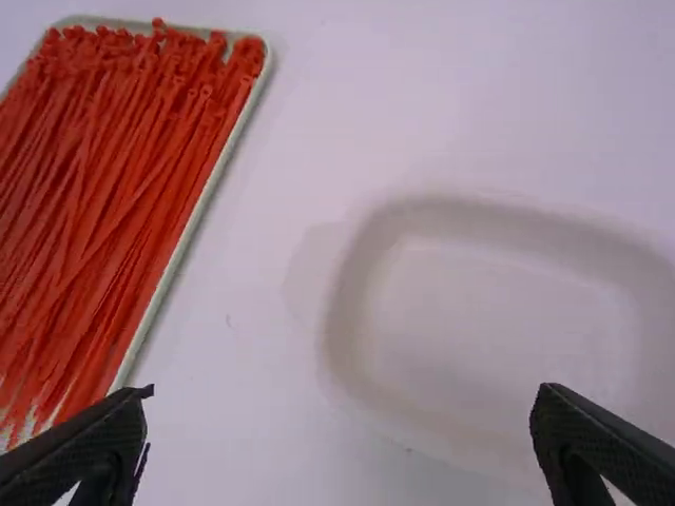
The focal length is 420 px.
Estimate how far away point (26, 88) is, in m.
0.386
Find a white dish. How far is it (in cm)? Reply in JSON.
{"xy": [467, 300], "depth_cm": 25.7}
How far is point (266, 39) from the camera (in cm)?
37.6
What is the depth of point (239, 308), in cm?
28.6
